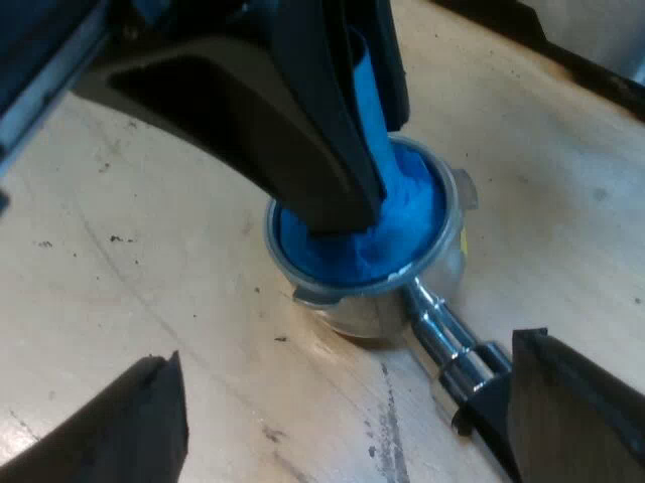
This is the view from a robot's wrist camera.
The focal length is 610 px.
Input: Measure the straight-line distance from the blue cloth seen at (403,215) to the metal holder seen at (353,307). No need to be exact.
Output: 3 centimetres
Input: What's the as-the-crow-flies distance from pixel (198,288) to pixel (230,352)? No need to be exact.
Output: 3 centimetres
Input: Judging by depth only, is pixel (31,189) nearer to the viewer than pixel (230,352)? (Y/N)
Output: N
Input: Between the metal holder seen at (353,307) and pixel (552,189), what's closest to the camera?
Output: the metal holder seen at (353,307)
Input: Say the depth of the blue cloth seen at (403,215). No need to be exact.
Output: 18 centimetres
